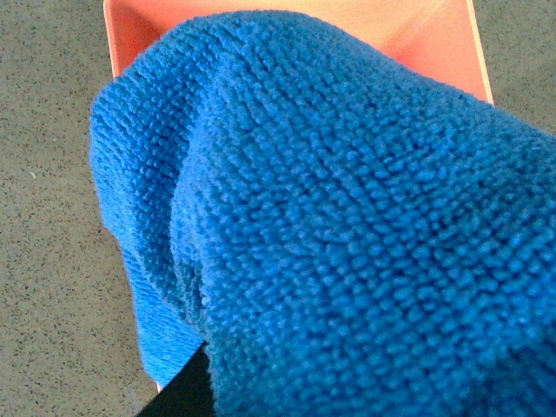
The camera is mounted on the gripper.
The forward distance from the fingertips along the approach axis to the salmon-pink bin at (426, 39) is 23.6cm.
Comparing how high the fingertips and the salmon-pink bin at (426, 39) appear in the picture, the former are lower.
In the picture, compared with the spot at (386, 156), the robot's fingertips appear lower.
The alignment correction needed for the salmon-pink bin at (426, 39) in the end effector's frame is 11.1cm to the right and 5.2cm up.
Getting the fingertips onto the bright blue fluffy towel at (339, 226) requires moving 0.3cm to the right, 3.7cm up and 2.3cm back.
